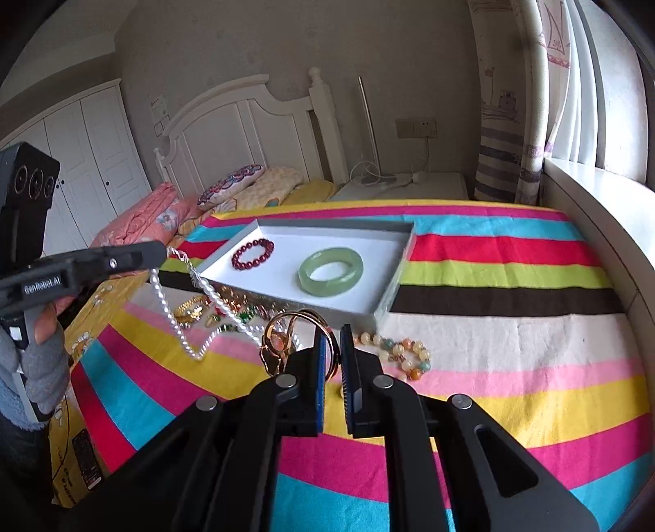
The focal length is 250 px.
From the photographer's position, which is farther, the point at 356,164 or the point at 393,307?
the point at 356,164

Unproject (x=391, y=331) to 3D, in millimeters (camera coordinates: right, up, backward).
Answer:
(58, -57, -227)

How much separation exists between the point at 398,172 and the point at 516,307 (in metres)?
0.975

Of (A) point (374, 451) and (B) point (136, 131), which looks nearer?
(A) point (374, 451)

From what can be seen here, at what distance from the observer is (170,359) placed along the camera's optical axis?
0.252 metres

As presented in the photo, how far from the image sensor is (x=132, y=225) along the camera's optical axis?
3.008 ft

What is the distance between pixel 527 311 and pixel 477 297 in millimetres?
58

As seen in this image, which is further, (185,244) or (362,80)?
(362,80)

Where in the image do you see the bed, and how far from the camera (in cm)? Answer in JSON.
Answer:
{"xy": [511, 254], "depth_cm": 26.4}

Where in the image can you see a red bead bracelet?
(253, 254)

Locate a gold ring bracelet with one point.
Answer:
(283, 339)

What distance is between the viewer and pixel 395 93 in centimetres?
83.6

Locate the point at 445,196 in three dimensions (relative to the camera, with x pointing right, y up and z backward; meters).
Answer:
(0.393, 0.252, -0.762)

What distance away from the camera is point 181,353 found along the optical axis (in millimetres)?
259

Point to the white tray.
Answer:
(403,245)

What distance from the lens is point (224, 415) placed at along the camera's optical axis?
0.062 metres

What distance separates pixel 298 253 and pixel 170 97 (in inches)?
71.58

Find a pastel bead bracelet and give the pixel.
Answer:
(403, 351)

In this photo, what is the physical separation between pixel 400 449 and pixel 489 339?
0.188m

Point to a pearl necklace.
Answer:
(179,327)

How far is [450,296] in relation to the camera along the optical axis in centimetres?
24.1

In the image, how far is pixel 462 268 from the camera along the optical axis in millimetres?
269

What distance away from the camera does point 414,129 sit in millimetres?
904
